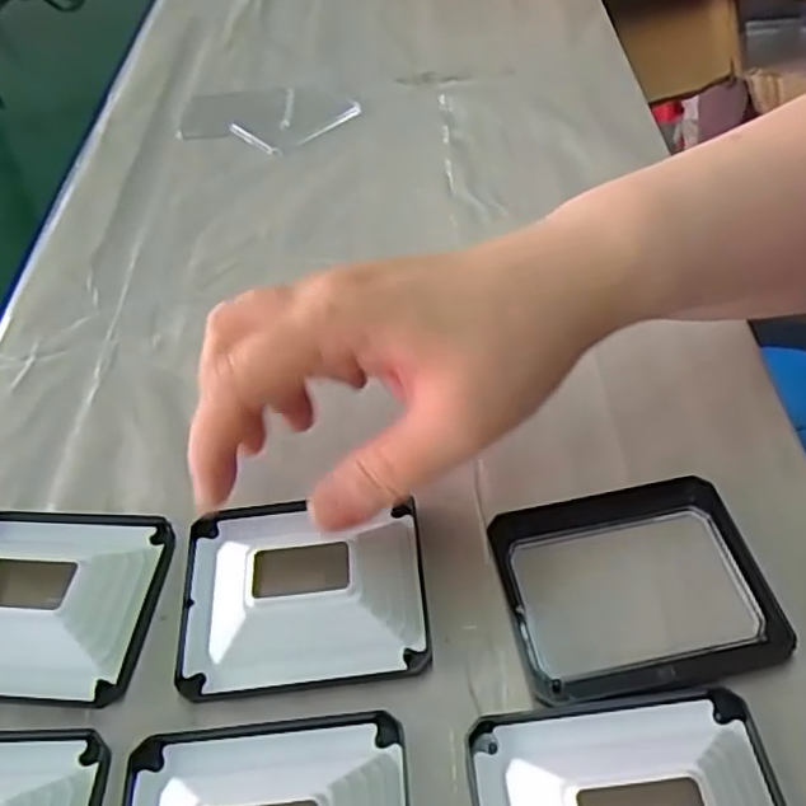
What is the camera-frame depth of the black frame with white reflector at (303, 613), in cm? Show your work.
Edges: (182, 603), (426, 605)
True size across the view ≈ 8.0 cm
Apparent size = √((426 - 182)² + (605 - 603)²) = 244 px
Focal length ≈ 800 px
Distance = focal length · true size / apparent size = 800 · 8.0 / 244 = 26.2 cm
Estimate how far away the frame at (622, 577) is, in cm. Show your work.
Edges: (510, 617), (759, 565)
True size across the view ≈ 8.2 cm
Apparent size = √((759 - 510)² + (617 - 565)²) = 254 px
Distance = focal length · true size / apparent size = 800 · 8.2 / 254 = 25.8 cm
